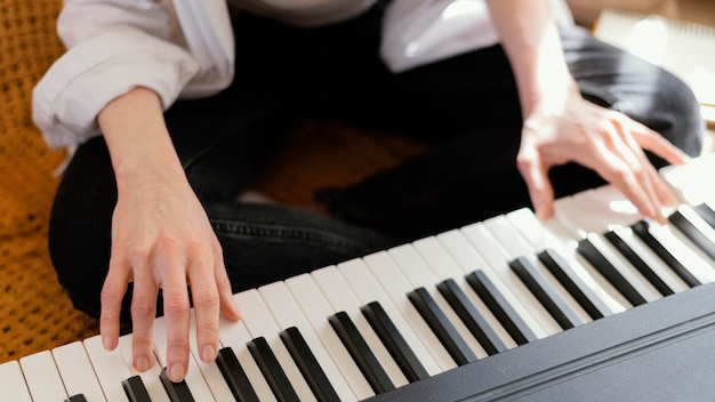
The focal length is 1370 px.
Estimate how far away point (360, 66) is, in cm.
169.8
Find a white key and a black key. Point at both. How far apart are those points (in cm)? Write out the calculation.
White key: pixel (353, 311), depth ~ 123.8 cm
Black key: pixel (361, 353), depth ~ 119.3 cm
Difference in the image plane ~ 3.4 cm
Depth difference = 123.8 - 119.3 = 4.5 cm
Total distance = sqrt(difference in the image plane**2 + depth difference**2) = sqrt(3.4**2 + 4.5**2) = 5.6 cm
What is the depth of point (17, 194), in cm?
160.9
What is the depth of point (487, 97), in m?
1.67
